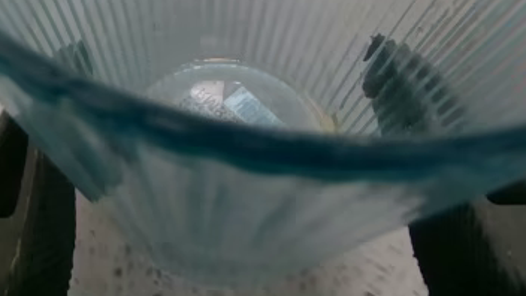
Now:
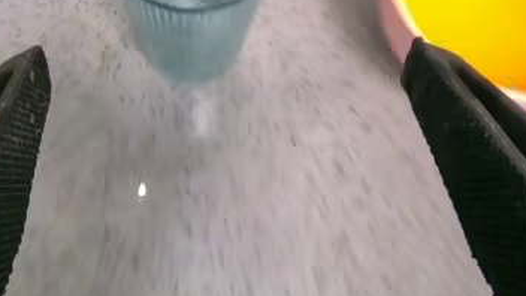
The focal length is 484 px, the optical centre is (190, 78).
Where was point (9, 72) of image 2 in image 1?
on the gripper
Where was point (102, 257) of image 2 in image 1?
out of view
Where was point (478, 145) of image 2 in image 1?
on the gripper
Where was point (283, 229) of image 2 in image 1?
out of view
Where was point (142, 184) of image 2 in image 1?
out of view
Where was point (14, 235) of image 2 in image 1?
on the gripper
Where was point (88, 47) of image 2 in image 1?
out of view
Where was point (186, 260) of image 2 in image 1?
out of view
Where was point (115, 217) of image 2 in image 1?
out of view
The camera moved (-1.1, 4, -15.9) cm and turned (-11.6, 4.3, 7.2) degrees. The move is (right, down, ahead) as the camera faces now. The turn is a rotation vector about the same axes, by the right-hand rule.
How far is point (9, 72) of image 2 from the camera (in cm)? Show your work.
Same point in image 1: it moves with the camera, so can't triangulate
Depth by eye ~ 10.6 cm
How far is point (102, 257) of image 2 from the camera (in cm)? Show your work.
Same point in image 1: out of view, so can't triangulate
Depth by eye ~ 28.3 cm
